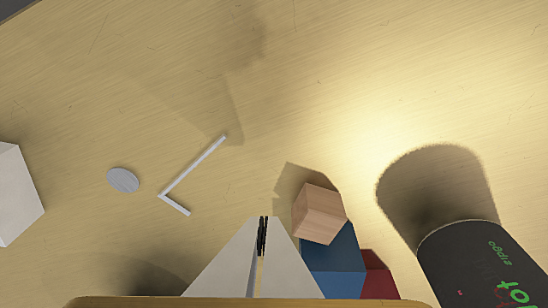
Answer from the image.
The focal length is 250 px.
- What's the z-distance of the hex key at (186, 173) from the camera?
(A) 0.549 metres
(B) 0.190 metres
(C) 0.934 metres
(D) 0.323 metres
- (B)
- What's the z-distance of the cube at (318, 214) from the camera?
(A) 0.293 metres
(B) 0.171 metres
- (B)
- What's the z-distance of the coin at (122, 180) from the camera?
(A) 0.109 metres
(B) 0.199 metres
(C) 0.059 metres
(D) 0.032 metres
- (B)
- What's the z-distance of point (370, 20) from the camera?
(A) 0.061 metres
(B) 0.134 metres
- (B)
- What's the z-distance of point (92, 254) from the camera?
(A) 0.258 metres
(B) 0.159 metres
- (A)
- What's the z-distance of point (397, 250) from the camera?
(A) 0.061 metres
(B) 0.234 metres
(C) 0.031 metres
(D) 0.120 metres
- (B)
